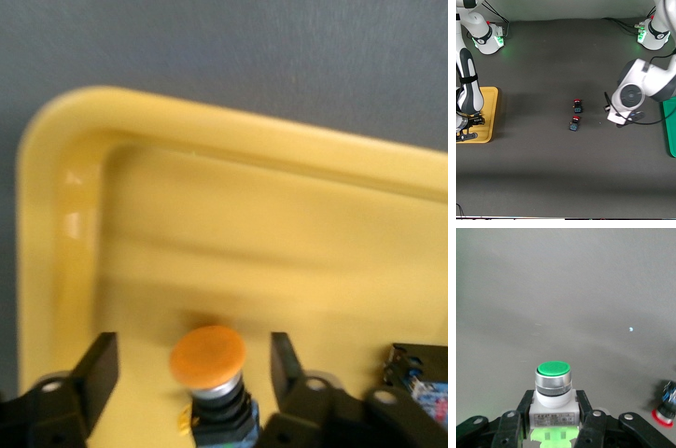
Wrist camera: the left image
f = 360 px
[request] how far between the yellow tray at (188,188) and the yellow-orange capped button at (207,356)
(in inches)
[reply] About 3.3 in, straight-line.
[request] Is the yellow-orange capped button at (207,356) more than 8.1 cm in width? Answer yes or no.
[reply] No.
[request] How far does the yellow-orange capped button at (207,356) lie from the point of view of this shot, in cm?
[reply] Around 17.6 cm.
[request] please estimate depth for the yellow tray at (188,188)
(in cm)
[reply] The yellow tray at (188,188) sits about 17.0 cm away.
